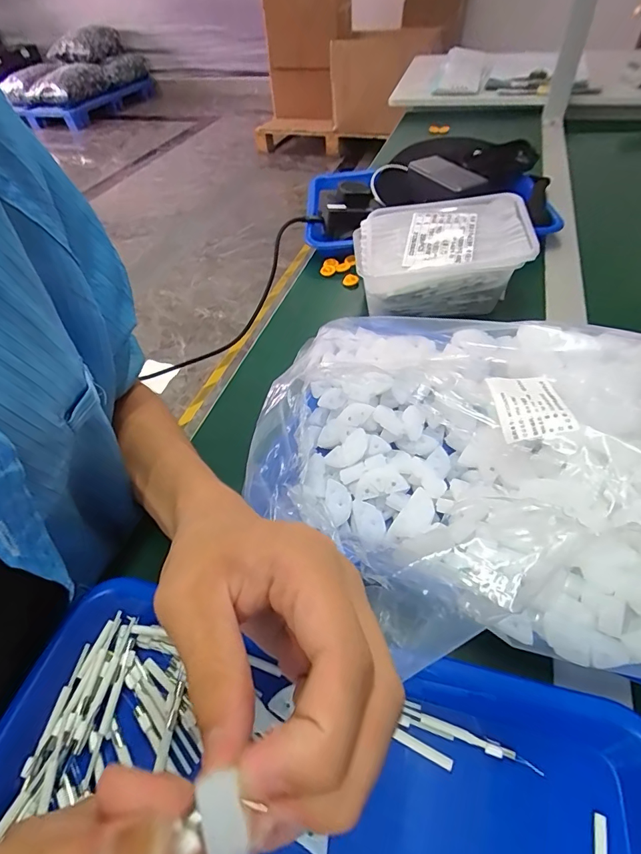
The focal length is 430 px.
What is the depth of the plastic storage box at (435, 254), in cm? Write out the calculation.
Endpoints: (356, 271), (540, 247)
Actual size ≈ 20.8 cm
Apparent size = sqrt((540 - 356)^2 + (271 - 247)^2) = 186 px
Distance = focal length * actual size / apparent size = 430 * 20.8 / 186 = 48.1 cm
